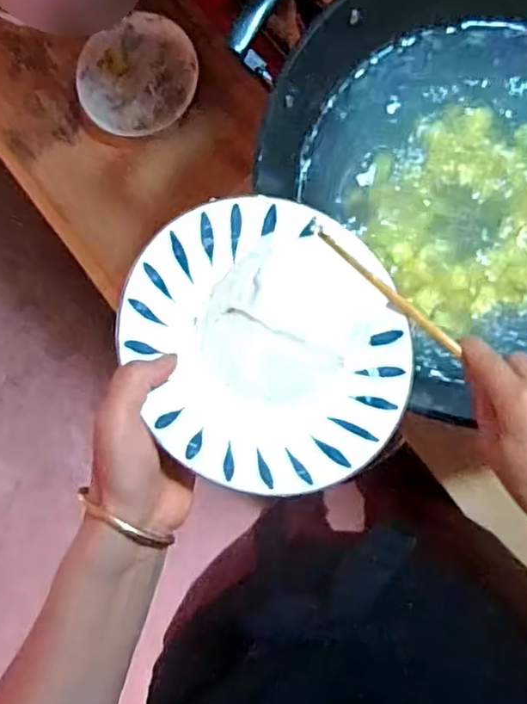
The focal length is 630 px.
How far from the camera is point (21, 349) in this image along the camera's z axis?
161.1 cm

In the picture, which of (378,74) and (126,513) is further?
(378,74)

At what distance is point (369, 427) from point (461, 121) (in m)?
0.307

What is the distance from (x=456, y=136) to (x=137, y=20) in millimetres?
588

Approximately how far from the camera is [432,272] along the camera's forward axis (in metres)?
0.555

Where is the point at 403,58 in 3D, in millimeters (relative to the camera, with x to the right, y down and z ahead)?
(127, -266, 559)

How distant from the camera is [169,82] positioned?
91.4cm

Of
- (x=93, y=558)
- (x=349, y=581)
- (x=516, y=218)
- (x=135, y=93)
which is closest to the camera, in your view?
(x=93, y=558)

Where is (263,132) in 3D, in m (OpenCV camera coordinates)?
(0.000, -0.194, 0.551)

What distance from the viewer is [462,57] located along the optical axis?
555 millimetres

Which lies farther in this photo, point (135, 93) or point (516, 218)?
point (135, 93)

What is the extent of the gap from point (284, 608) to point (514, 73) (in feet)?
1.577

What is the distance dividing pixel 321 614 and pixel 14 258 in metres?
1.395

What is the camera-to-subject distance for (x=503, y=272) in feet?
1.793

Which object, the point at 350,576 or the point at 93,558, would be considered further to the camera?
the point at 350,576

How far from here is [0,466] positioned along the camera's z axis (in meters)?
1.631

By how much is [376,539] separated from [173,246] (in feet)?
0.778

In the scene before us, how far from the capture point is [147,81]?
943 mm

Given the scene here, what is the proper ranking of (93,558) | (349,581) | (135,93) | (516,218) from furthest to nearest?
(135,93) > (516,218) > (349,581) > (93,558)

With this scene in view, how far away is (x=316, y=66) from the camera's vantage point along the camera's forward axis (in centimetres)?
55.8

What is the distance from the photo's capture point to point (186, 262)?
42.8 centimetres

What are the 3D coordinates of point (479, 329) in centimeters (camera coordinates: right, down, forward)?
(18.7, -2.0, 54.9)
